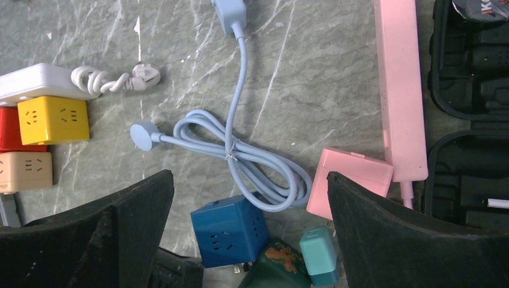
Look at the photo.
In distance from the camera, the red cube near (x=11, y=145) compared with the tool case near (x=467, y=180) is farther.
The pink power strip near (x=409, y=97), when compared with the white power strip near (x=41, y=80) in the photo, sits on the right.
Horizontal centring requires the red cube near (x=11, y=145) to move toward the right.
toward the pink power strip near (x=409, y=97), the camera-relative depth direction for the red cube near (x=11, y=145): closer
In the frame, the pink adapter near (x=368, y=171) relative to the white power strip near (x=41, y=80) is on the right.
The answer for where the white power strip near (x=41, y=80) is vertically in the image relative to the tool case near (x=467, y=180) is up.
